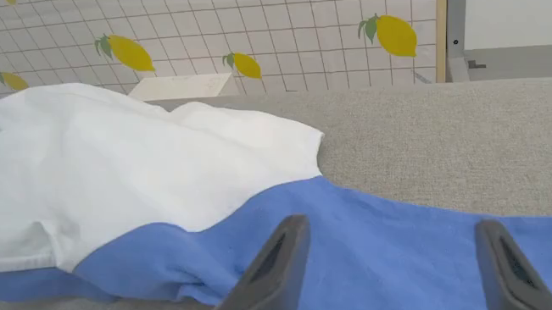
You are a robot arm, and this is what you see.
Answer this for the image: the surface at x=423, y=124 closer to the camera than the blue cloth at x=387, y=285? no
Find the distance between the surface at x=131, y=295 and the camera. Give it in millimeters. 233mm
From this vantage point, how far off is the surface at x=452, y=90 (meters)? 0.378m
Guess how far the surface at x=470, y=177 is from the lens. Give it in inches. 10.5in
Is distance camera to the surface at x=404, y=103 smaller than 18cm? no
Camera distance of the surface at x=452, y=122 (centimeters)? 32.9cm
